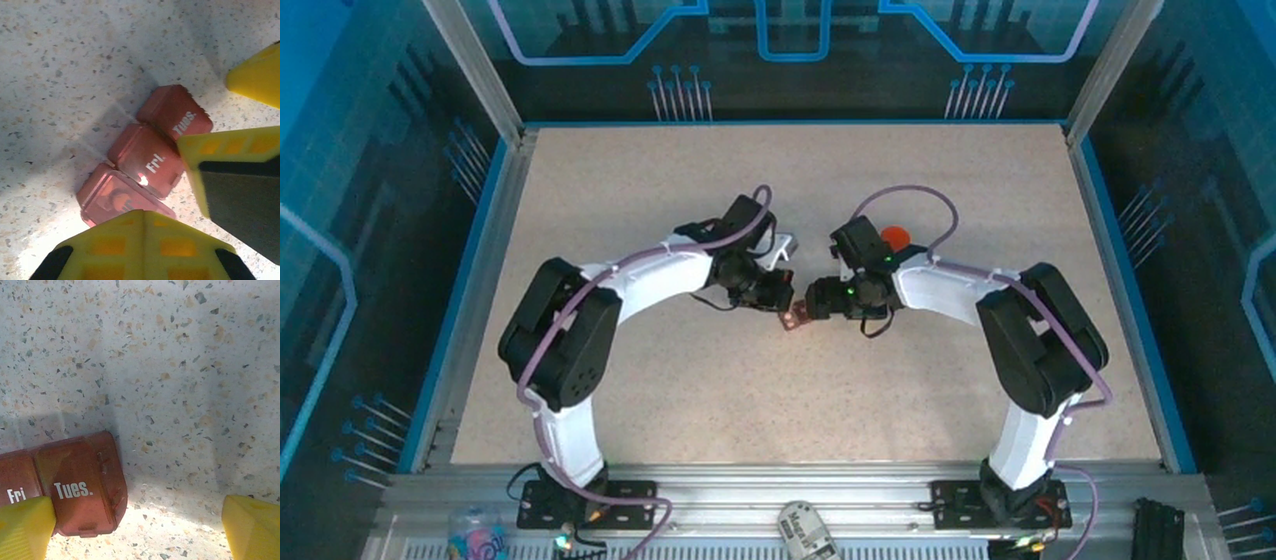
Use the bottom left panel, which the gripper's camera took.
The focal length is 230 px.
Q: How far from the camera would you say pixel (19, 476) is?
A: 94 millimeters
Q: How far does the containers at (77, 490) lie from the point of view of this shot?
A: 87 millimeters
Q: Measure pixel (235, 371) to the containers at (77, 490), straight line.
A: 76 millimeters
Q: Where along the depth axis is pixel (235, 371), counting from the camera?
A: 89 millimeters
